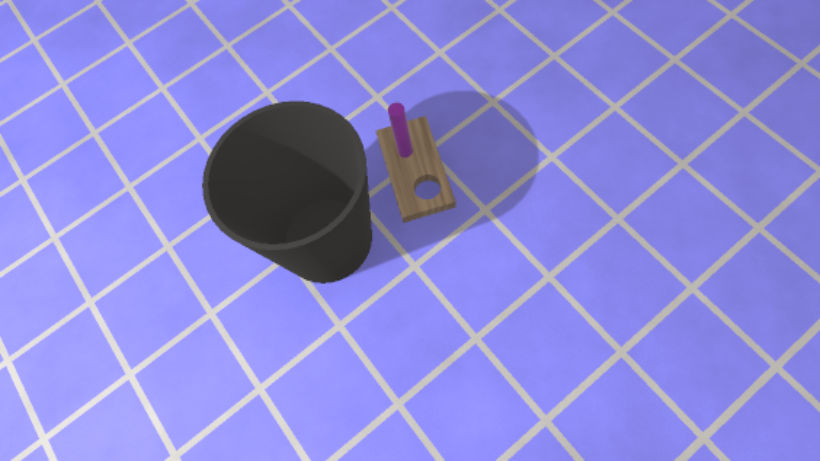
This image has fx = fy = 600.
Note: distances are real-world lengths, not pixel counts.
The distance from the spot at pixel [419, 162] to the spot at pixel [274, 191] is 0.096 m.
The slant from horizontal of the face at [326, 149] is 82 degrees.
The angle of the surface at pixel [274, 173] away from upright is 8 degrees.
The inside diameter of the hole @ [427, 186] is 0.018 m.
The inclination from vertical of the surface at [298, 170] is 8 degrees.
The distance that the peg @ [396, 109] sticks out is 0.050 m.
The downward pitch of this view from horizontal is 68 degrees.
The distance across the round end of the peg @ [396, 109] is 0.010 m.
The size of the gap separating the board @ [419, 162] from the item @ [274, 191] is 0.020 m.
